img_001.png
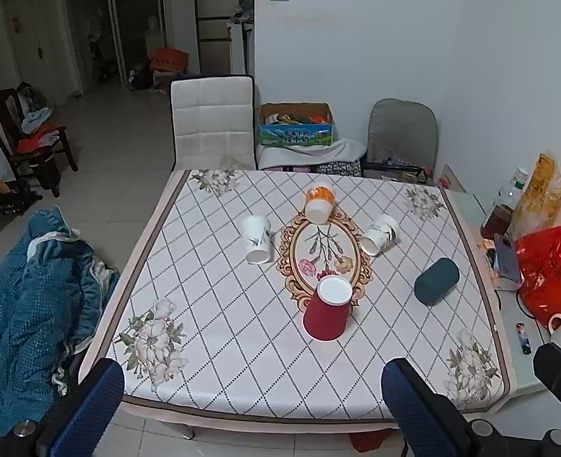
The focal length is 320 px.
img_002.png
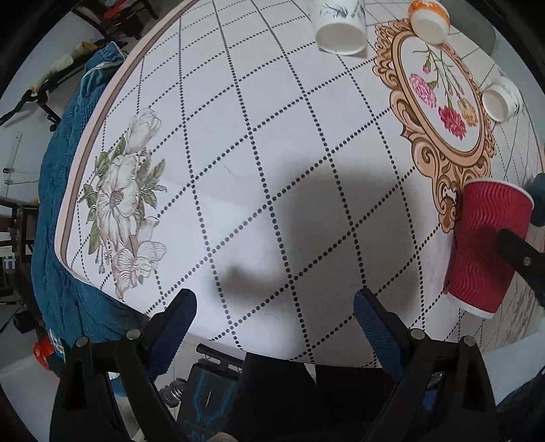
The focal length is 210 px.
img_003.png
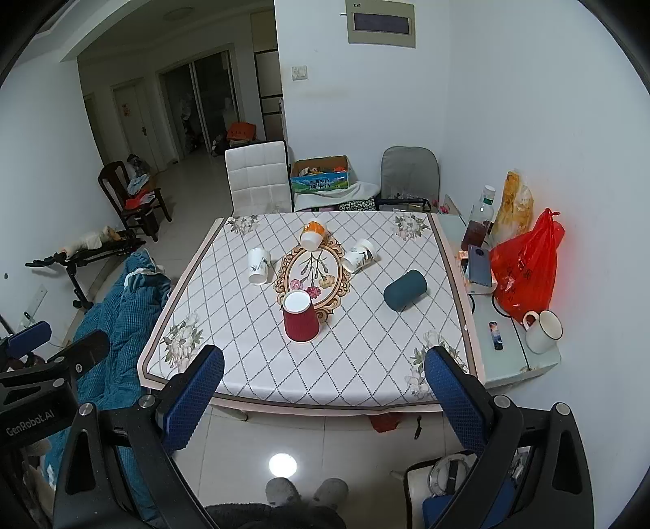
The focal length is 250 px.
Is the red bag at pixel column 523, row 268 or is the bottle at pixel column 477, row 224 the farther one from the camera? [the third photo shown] the bottle
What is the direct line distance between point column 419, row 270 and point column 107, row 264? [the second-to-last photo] 29.7 cm
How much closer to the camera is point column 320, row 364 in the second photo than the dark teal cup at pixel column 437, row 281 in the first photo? 44.3 cm
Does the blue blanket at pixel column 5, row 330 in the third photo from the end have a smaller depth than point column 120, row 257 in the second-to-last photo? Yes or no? no
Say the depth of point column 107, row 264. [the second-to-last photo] 16.1 cm
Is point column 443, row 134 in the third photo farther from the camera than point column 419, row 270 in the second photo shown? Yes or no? yes
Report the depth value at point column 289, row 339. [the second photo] 15.2 cm
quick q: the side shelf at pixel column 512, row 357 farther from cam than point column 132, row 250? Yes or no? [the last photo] no
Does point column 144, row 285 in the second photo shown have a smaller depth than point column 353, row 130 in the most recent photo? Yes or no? yes
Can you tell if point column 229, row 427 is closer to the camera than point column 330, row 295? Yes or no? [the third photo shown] no
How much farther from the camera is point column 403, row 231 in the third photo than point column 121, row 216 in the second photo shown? 66.5 cm
